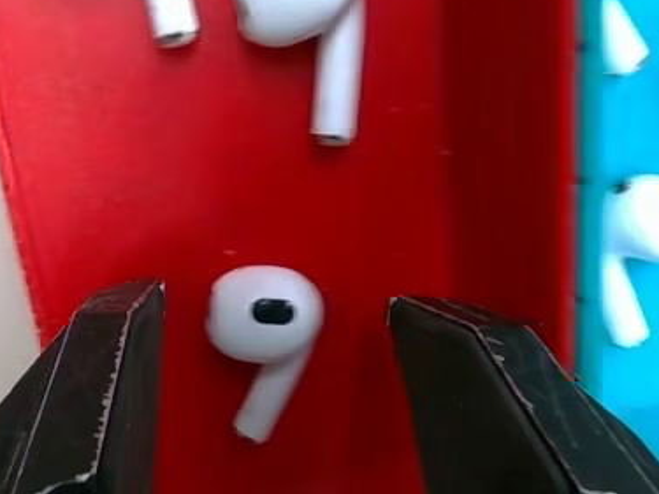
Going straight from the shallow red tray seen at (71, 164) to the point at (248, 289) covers 32mm.
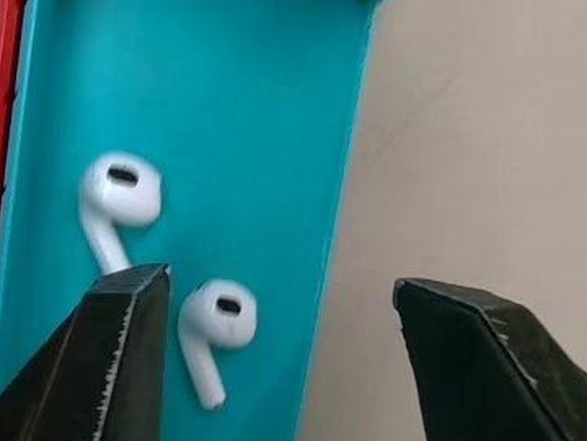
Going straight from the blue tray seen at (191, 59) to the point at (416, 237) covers 67mm.
